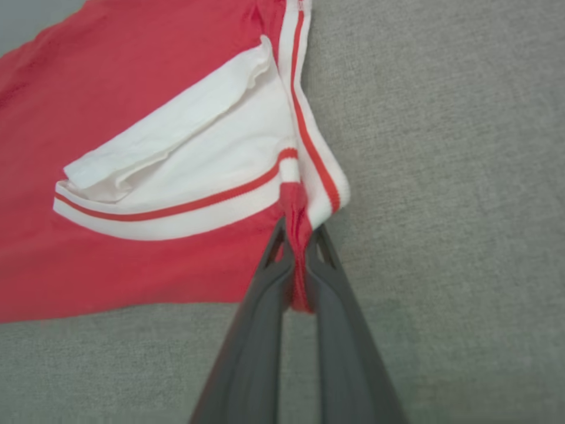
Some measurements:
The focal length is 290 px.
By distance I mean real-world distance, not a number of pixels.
| distance pixel (76,41) to pixel (515,187) | 29.1cm |
| pixel (436,167) depth value | 12.4cm |
| farther one between pixel (515,187) and pixel (76,41) | pixel (76,41) |
| depth reading for pixel (238,39) | 16.6cm |
| pixel (268,135) distance from viewpoint | 13.6cm |
| real distance pixel (512,74) to pixel (337,139) | 8.7cm |
| camera-to-pixel (337,139) distance | 14.0cm |
